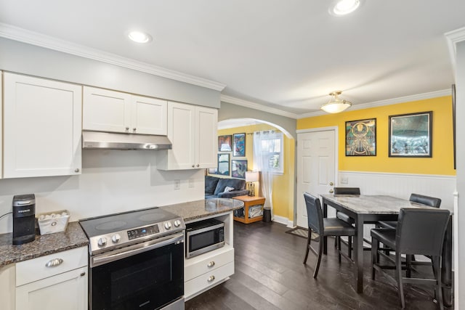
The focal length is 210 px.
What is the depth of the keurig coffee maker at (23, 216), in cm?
155.7
